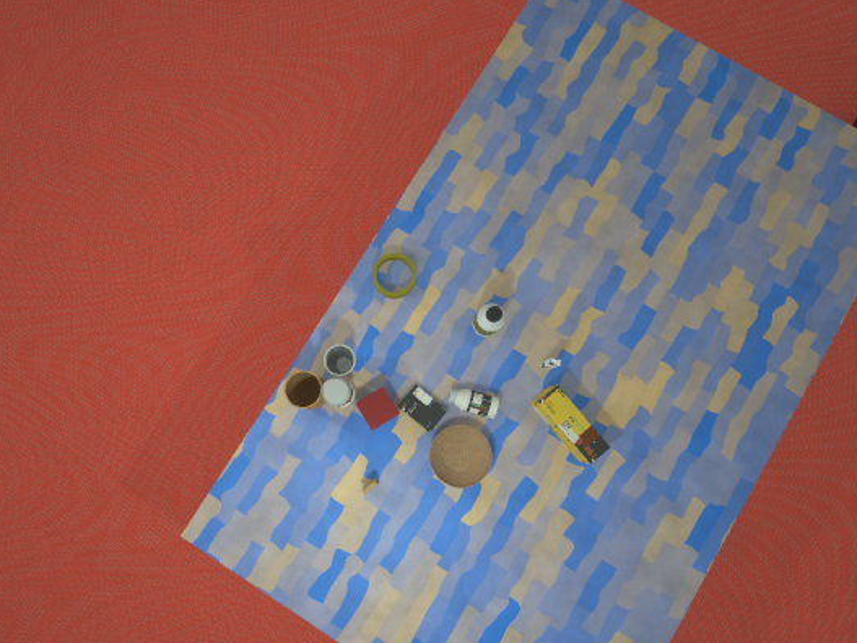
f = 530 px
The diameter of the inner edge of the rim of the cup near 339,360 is 54 millimetres.
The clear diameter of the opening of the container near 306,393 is 65 millimetres.
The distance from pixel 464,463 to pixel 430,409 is 129 millimetres.
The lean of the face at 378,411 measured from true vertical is 90°.
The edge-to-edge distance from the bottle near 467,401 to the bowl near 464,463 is 29 millimetres.
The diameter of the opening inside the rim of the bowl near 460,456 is 120 millimetres.
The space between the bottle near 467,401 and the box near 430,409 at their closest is 13 millimetres.
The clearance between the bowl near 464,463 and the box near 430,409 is 18 millimetres.
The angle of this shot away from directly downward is 11°.
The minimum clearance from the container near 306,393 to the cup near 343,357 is 19 millimetres.
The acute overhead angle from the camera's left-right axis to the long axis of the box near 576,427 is 50°.
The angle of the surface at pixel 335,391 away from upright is 90°.
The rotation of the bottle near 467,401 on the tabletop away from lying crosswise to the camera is 16°.
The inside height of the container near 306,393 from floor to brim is 107 millimetres.
